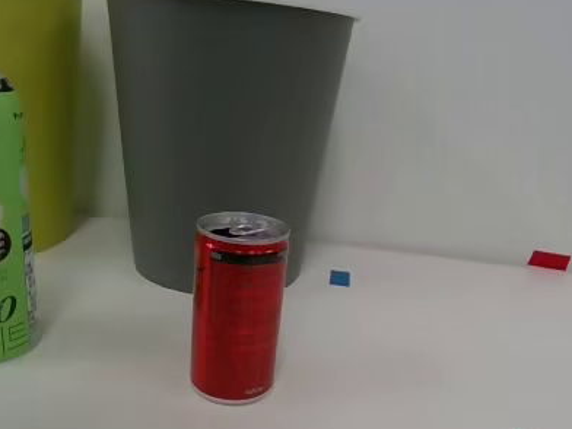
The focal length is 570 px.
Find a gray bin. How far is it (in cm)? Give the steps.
Pixel: (225, 140)
Endpoints: (121, 136), (324, 157)
Apparent size = √((324 − 121)² + (157 − 136)²) = 204 px
Actual size ≈ 16.6 cm
Depth = focal length × actual size / apparent size = 570 × 16.6 / 204 = 46.4 cm
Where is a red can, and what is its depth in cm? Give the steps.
Pixel: (240, 307)
Endpoints: (228, 401), (244, 212)
Apparent size = √((244 − 228)² + (401 − 212)²) = 190 px
Actual size ≈ 11.3 cm
Depth = focal length × actual size / apparent size = 570 × 11.3 / 190 = 33.9 cm
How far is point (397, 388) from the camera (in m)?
0.38
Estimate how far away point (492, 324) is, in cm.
49.5
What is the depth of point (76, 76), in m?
0.53
